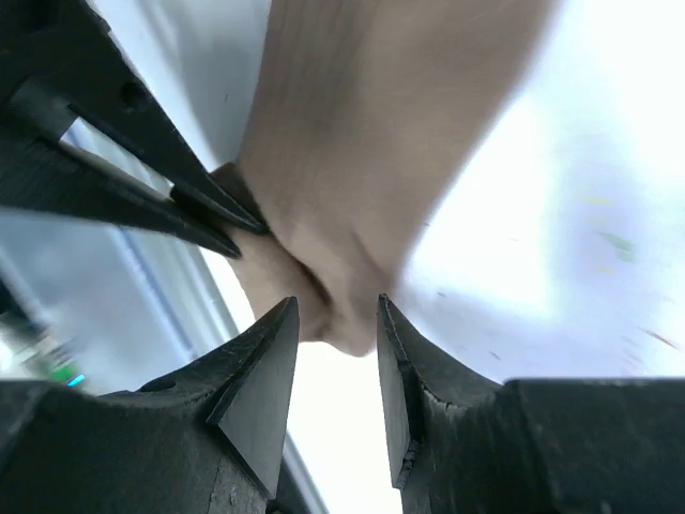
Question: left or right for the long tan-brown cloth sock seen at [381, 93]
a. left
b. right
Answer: b

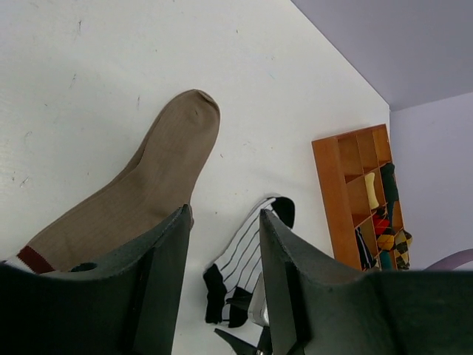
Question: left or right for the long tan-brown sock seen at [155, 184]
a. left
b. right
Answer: a

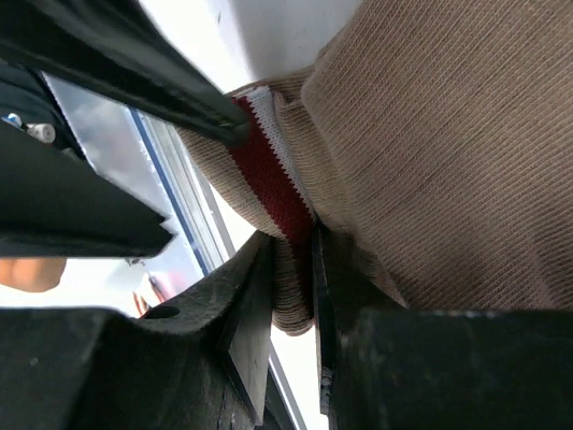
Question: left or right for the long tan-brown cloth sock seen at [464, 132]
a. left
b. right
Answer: b

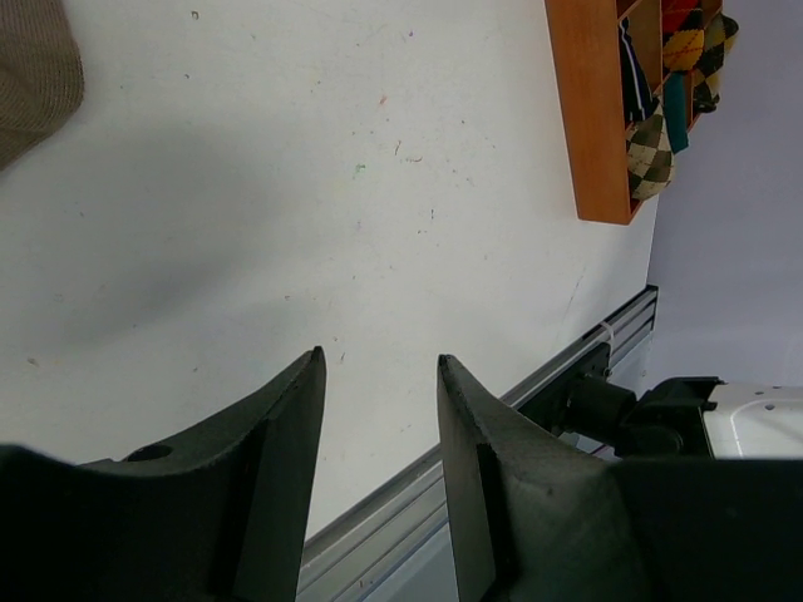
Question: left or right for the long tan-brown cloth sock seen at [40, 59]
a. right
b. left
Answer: b

